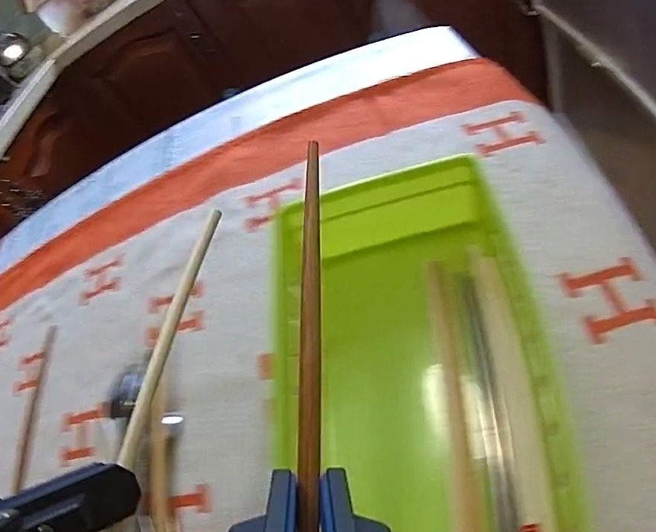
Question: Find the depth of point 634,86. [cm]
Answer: 59.3

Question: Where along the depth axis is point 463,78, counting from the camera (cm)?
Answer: 36.5

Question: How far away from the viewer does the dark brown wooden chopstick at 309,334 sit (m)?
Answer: 0.138

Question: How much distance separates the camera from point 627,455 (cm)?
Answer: 16.1

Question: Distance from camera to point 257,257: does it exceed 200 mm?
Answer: Yes.

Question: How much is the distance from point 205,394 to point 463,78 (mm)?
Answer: 324

